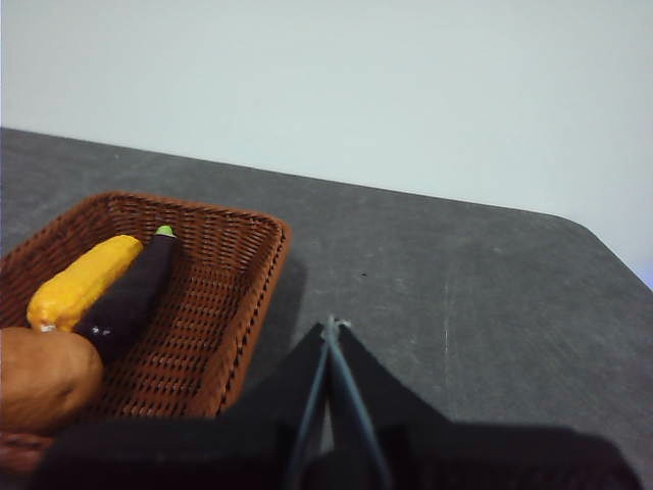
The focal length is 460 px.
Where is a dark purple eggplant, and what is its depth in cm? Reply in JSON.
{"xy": [116, 319], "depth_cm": 31.3}
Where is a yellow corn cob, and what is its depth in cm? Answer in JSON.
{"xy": [62, 300], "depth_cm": 32.0}
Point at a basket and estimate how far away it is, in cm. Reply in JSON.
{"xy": [185, 370], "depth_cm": 33.5}
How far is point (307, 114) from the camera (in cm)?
70.5
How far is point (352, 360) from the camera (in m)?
0.10
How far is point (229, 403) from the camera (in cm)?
25.4
